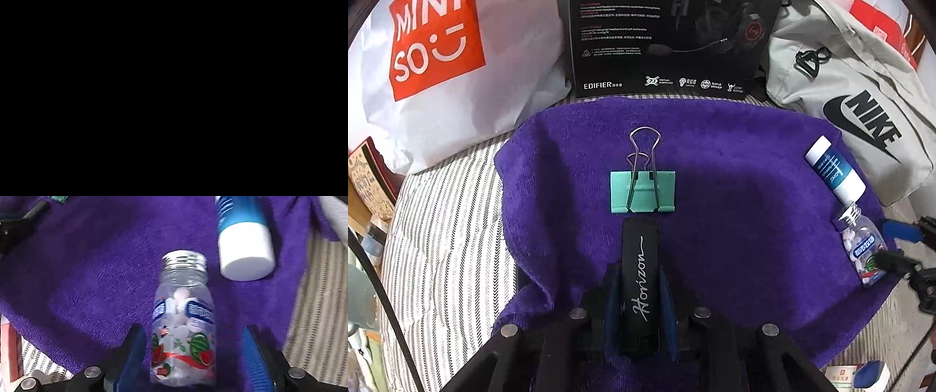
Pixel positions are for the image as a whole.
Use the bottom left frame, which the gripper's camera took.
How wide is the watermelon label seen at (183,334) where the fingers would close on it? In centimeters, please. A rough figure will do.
Approx. 3 cm.
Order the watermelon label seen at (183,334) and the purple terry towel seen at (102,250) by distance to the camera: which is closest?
The watermelon label.
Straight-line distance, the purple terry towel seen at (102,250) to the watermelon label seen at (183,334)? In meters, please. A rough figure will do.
Approx. 0.11 m.
